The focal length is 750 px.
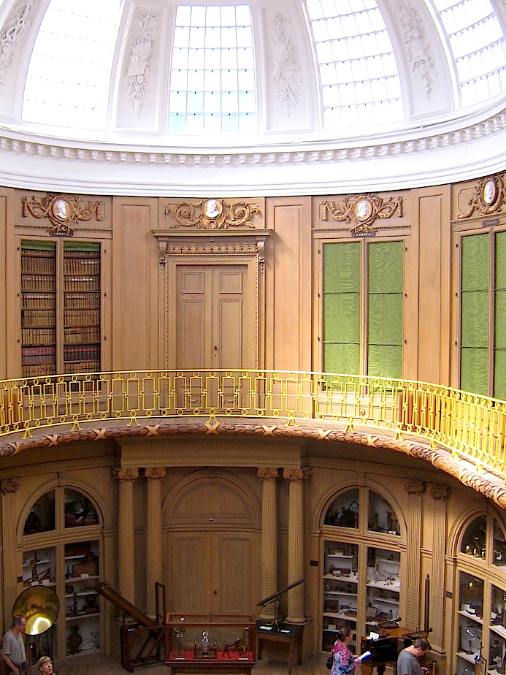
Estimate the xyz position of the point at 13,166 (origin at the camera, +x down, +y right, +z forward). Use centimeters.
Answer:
(-292, -409, 1274)

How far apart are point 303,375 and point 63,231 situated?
4943 millimetres

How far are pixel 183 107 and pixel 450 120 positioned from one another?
4835 mm

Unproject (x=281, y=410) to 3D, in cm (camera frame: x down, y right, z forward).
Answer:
(127, 48, 1315)

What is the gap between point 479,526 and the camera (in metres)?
11.8

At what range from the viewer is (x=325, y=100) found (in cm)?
1406

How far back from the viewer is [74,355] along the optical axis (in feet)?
44.0

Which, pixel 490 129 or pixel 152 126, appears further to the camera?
pixel 152 126

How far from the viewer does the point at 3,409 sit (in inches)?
439

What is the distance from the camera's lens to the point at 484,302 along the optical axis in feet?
39.4

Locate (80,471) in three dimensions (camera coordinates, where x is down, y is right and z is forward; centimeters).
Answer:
(240, -309, 1325)

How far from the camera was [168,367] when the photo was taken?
1383cm

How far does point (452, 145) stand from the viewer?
498 inches

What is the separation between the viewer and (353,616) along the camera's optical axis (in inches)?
526

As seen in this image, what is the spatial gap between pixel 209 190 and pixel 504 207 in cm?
517

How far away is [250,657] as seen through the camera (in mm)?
11693

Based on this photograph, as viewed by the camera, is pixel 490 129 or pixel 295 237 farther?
pixel 295 237

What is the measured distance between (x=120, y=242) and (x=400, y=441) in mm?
6135

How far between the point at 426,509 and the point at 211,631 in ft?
13.9

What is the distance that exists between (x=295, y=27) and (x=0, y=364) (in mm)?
7742
